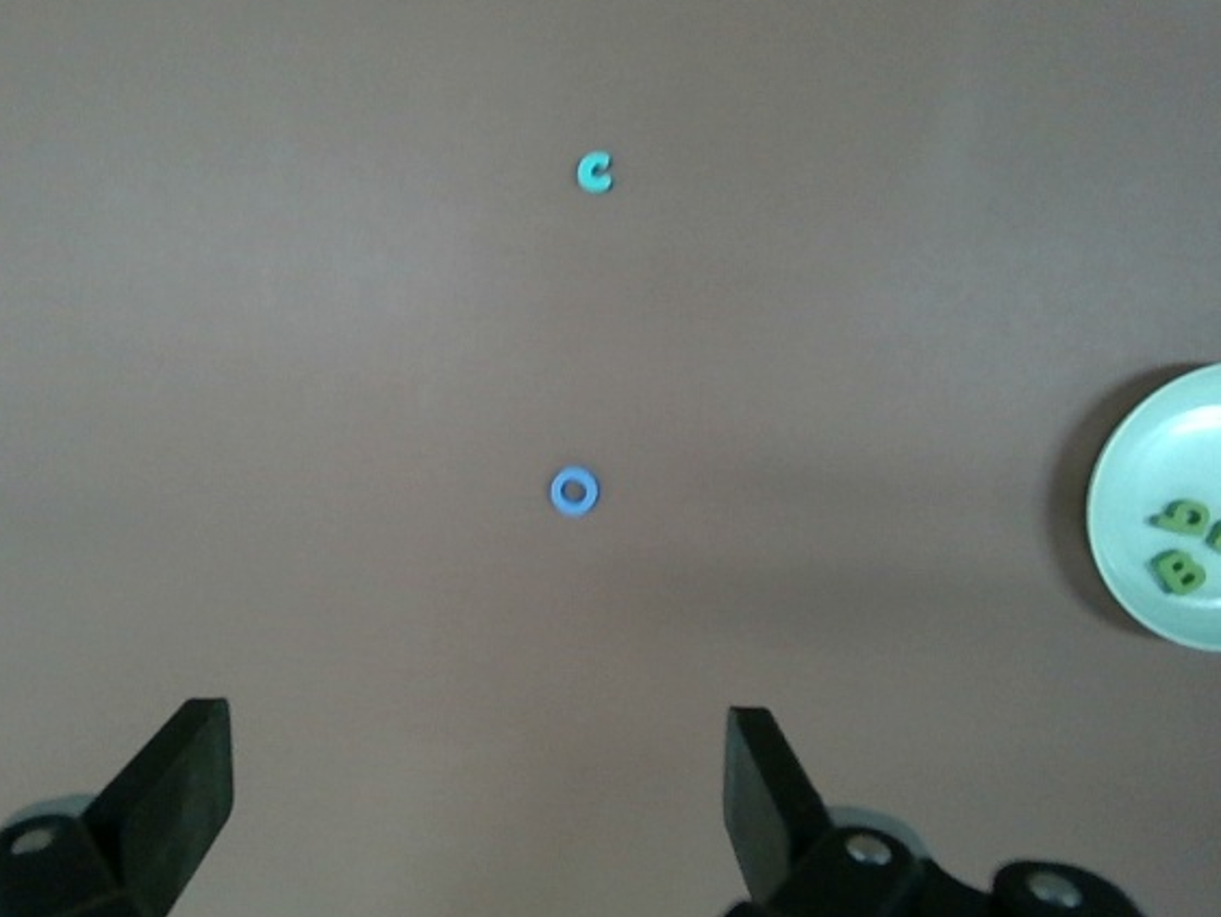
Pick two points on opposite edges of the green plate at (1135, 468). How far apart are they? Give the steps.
Actual size ≈ 16.4 cm
Edges: (1152, 392), (1152, 631)
Apparent size = 631 - 392 = 239 px
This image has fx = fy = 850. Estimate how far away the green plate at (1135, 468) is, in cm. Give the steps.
Depth = focal length × actual size / apparent size = 850 × 16.4 / 239 = 58.3 cm
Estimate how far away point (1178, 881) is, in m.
0.613
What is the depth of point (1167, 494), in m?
0.582
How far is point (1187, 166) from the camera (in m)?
0.566
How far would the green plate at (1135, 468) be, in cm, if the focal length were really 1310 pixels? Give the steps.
Depth = focal length × actual size / apparent size = 1310 × 16.4 / 239 = 89.9 cm
